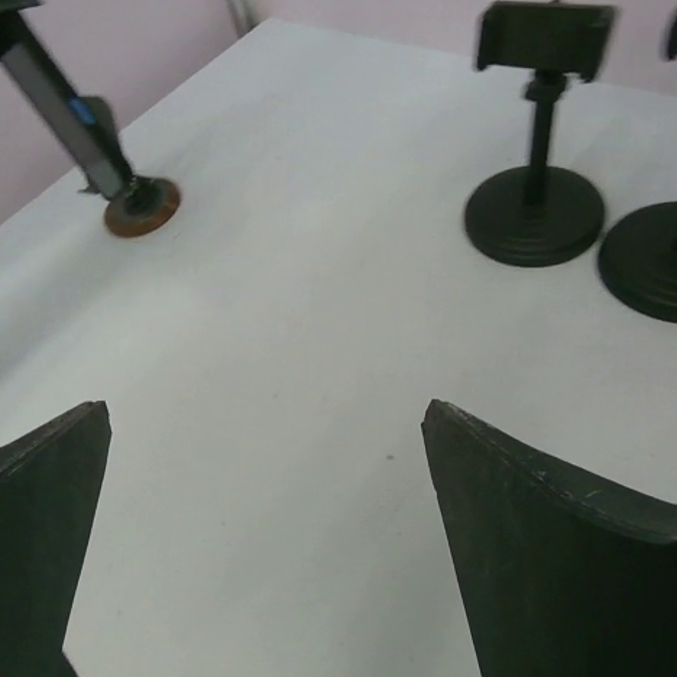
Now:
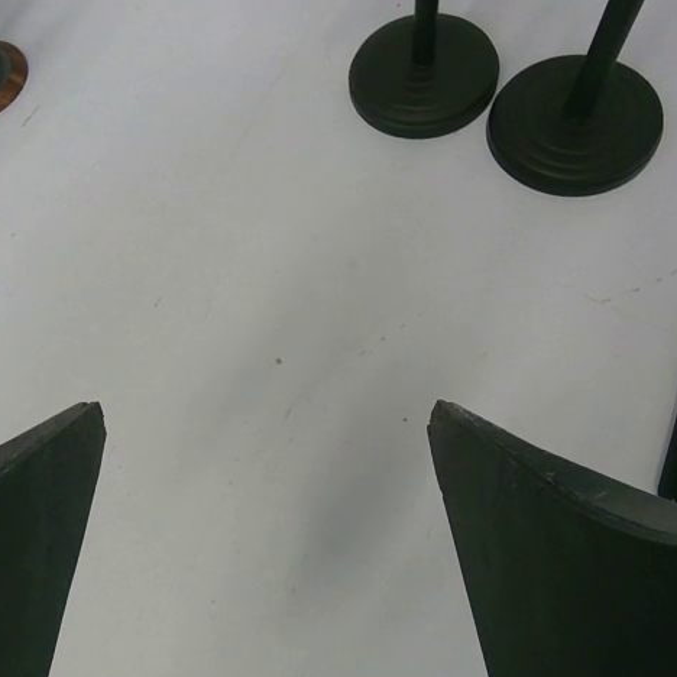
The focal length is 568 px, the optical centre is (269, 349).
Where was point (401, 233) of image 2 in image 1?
[513, 348]
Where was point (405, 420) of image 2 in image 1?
hidden
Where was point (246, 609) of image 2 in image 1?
out of view
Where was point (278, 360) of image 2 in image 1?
[389, 457]
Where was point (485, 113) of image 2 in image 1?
[594, 247]
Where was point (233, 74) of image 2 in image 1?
[357, 209]
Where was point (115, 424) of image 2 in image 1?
[227, 503]
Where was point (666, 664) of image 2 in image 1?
on the gripper
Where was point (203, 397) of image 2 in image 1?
[314, 484]
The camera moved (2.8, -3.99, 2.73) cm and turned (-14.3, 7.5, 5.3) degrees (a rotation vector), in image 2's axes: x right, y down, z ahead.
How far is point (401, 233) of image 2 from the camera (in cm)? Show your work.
Same point in image 1: (513, 348)
Lens distortion: small
With the camera's turn undone = (513, 348) rotated by (14.3, -7.5, -5.3) degrees = (428, 187)
Shift in y = 187 - 233 = -46 px
Pixels from centre = 187 - 349 = -162 px
Depth = (focal length × move down - pixels from centre × move ahead) / shift = (568 × (-3.99) - (-162) × 2.73) / (-46) = (-2266.32 - (-442.26)) / (-46) = -1824.06 / (-46) = 39.7 cm
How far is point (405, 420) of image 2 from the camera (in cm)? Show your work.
Same point in image 1: hidden, so can't triangulate
Depth by eye ≈ 35.6 cm
